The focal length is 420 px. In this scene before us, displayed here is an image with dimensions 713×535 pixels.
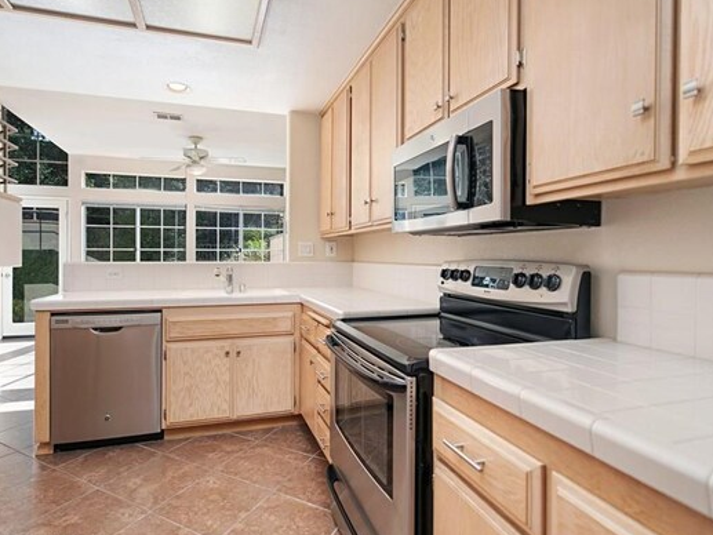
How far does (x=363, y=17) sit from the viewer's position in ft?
6.80

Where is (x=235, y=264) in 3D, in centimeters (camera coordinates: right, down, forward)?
(-94, -3, 315)

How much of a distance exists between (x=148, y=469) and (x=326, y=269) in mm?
1848

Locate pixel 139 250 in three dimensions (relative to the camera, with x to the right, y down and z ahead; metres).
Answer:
(-3.19, -0.25, 5.90)

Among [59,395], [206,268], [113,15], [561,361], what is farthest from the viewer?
[206,268]

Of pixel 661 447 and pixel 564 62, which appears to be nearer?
pixel 661 447

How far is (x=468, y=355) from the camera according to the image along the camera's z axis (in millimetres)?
1099

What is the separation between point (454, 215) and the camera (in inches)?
58.7

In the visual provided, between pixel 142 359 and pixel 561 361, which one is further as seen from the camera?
pixel 142 359

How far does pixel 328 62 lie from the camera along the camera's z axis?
99.1 inches

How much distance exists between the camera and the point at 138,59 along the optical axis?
236 centimetres

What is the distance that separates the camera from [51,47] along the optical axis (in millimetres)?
2178

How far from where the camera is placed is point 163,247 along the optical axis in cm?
600

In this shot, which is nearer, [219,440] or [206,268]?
[219,440]

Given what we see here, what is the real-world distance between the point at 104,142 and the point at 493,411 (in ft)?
18.6

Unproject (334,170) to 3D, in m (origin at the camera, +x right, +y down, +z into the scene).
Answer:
(-0.17, -0.71, 3.05)

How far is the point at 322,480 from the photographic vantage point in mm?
2150

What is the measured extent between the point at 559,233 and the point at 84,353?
250 cm

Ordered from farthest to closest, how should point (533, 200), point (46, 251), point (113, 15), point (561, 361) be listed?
point (46, 251) → point (113, 15) → point (533, 200) → point (561, 361)

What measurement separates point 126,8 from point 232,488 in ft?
7.76

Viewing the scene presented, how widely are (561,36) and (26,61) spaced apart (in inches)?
111

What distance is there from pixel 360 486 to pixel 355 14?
6.90ft

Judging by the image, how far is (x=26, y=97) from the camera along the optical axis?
11.0ft
